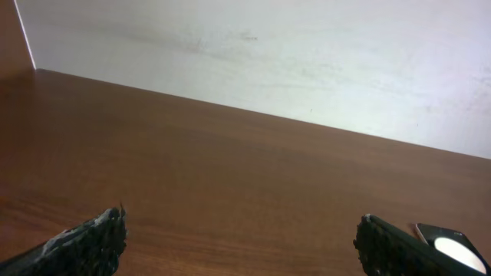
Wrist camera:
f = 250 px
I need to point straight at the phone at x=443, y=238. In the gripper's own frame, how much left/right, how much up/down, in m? 0.280 m right, then 0.208 m down
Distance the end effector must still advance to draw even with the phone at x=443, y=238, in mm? 180 mm
